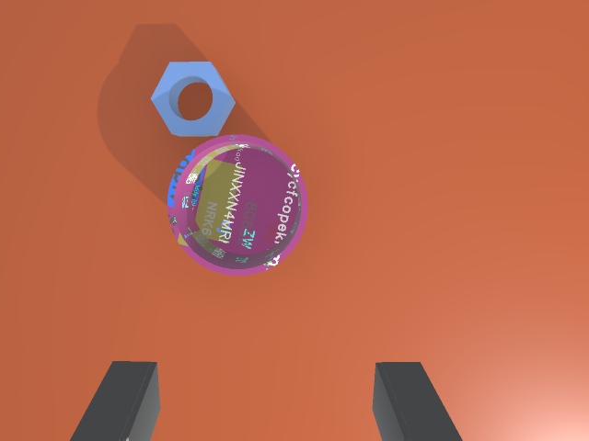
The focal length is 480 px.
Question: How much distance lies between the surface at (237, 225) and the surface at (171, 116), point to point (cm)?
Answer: About 6 cm.

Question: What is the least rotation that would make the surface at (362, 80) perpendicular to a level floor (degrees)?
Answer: About 90 degrees.

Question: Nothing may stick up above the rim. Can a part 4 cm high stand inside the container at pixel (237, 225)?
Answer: No.

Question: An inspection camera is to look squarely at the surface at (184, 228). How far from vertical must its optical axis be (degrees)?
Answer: About 88 degrees.

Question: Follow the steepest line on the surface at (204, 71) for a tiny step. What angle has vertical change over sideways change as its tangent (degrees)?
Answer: About 0 degrees.

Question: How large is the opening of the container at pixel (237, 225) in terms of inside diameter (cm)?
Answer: About 5 cm.

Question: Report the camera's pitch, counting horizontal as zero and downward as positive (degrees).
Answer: About 84 degrees.

